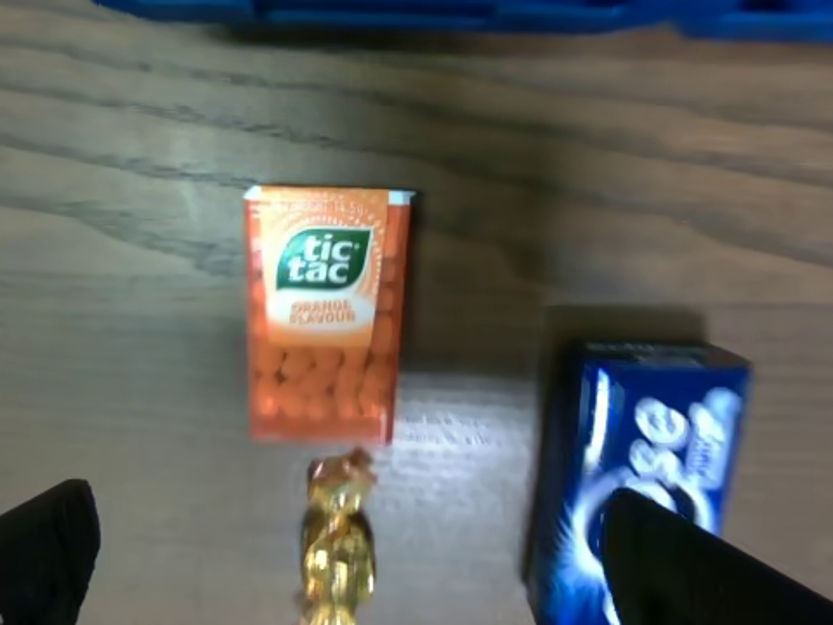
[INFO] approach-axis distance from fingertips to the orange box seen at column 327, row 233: 2.2 inches
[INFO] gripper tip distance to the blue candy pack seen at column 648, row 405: 3.2 inches
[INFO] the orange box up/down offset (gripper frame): up by 1.3 inches
